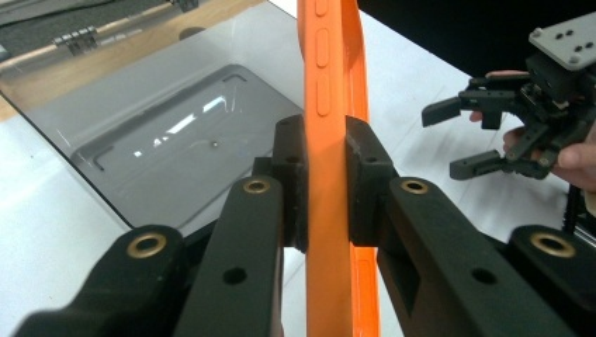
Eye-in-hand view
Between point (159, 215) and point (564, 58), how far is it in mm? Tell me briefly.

About 353 mm.

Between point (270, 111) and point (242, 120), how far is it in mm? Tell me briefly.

About 36 mm.

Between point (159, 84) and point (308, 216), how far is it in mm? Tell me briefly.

About 317 mm.

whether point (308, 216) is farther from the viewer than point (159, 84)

no

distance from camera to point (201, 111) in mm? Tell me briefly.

About 333 mm.

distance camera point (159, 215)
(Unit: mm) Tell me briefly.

Looks like 262 mm.

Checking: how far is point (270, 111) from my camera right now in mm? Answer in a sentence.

I'd say 352 mm.

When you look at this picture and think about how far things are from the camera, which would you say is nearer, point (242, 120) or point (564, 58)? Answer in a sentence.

It's point (564, 58).

